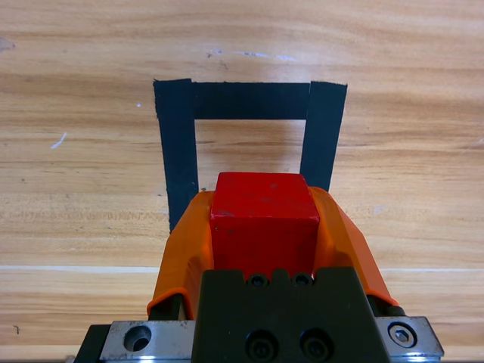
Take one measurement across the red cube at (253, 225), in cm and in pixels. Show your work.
Real size ≈ 4.0 cm
Edges: (212, 225), (318, 225)
Apparent size = 318 − 212 = 106 px
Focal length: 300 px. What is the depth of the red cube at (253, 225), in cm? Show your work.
Distance from the camera = focal length × real size ÷ apparent size = 300 × 4.0 ÷ 106 = 11.3 cm
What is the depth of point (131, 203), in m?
0.191
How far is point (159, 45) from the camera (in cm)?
14.8
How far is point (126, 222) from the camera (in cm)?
19.7
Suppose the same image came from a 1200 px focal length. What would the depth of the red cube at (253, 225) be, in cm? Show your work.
Distance from the camera = focal length × real size ÷ apparent size = 1200 × 4.0 ÷ 106 = 45.3 cm
